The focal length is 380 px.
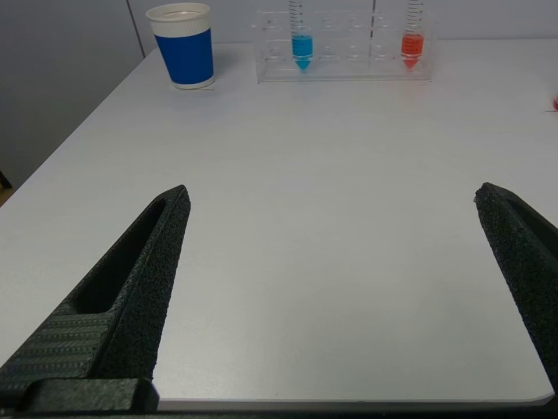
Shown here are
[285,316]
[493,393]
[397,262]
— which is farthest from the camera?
[397,262]

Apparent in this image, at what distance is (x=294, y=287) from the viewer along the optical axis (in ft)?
0.86

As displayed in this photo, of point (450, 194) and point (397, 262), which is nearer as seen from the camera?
point (397, 262)

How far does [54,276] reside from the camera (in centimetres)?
28.9

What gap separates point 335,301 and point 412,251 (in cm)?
7.4

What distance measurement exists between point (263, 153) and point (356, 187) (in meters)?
0.11

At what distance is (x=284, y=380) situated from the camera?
214 millimetres

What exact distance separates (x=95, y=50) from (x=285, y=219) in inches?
23.91

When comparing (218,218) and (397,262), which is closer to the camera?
(397,262)

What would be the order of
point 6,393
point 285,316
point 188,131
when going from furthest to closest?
point 188,131, point 285,316, point 6,393

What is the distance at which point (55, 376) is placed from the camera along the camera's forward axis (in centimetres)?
6.6

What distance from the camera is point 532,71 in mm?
505

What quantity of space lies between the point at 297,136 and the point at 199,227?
159 millimetres

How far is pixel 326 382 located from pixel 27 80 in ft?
2.81

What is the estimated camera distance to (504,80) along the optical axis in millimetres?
489

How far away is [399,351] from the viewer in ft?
0.72

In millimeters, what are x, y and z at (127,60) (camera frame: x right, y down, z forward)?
(-282, -279, 718)

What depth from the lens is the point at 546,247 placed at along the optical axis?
0.285ft

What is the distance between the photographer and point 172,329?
246mm

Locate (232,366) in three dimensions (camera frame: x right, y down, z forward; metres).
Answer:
(-0.027, 0.093, 0.224)

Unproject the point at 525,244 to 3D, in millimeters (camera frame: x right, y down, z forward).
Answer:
(63, 9, 90)

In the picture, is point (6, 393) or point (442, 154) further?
point (442, 154)

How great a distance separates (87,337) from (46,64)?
0.85m
